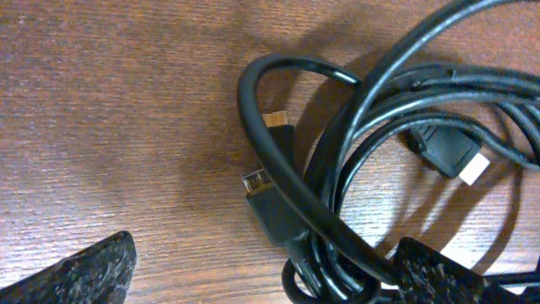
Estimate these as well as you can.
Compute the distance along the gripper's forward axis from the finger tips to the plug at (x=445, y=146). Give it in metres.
0.041
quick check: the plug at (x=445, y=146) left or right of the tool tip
right
